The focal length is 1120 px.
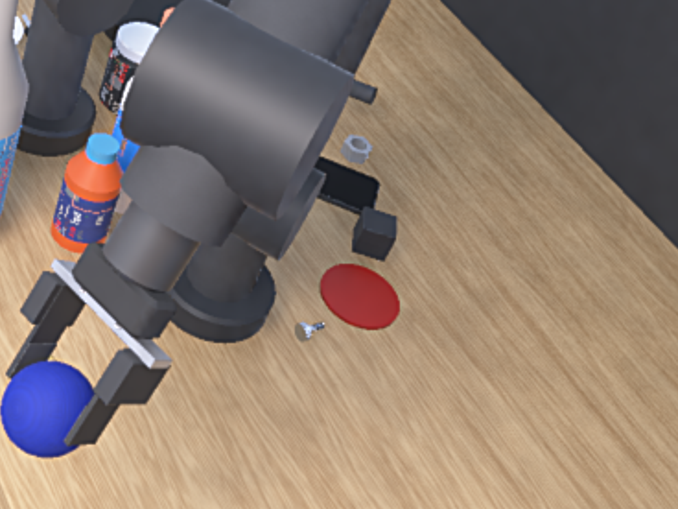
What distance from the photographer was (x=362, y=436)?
1.071 m

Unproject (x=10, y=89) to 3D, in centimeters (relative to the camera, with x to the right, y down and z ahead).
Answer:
(-27.8, -13.9, 92.5)

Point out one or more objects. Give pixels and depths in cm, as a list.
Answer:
- ball [45, 406]: 62.8 cm
- coaster [360, 295]: 119.9 cm

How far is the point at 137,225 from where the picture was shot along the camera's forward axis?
0.609 m

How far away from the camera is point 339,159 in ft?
4.464

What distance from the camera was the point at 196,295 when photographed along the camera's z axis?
106.9cm

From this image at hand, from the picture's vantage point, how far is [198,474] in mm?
972

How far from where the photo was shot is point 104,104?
1.263 m

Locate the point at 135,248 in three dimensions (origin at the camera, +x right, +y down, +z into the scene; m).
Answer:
(-0.112, -0.003, 0.610)

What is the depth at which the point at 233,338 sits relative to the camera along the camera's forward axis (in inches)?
42.57

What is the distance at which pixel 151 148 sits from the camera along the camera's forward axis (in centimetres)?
59.8
